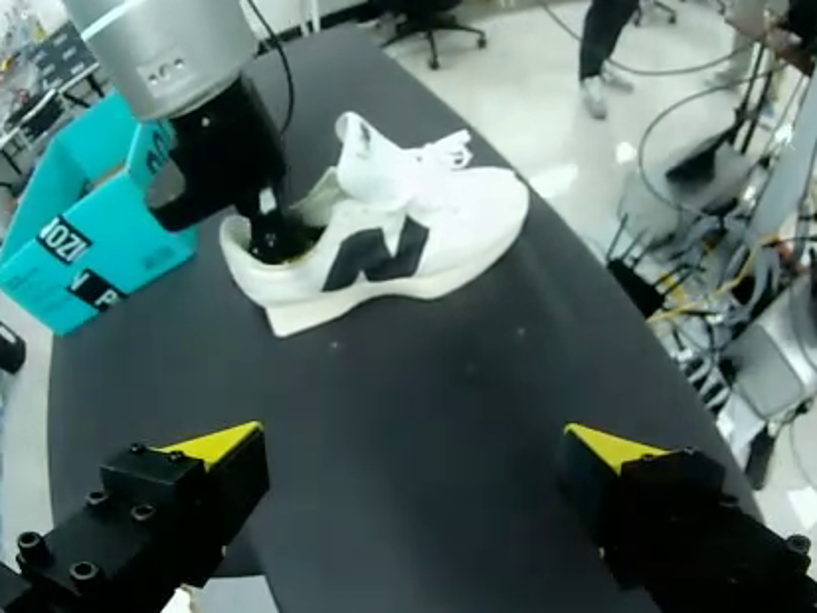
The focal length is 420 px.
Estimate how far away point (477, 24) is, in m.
2.47
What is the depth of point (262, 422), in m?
0.35
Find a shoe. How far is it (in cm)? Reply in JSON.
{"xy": [418, 222], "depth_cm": 36.2}
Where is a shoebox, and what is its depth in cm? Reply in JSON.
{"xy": [84, 246], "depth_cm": 38.9}
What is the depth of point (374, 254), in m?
0.35
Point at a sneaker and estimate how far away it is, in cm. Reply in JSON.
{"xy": [610, 74], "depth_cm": 187.3}
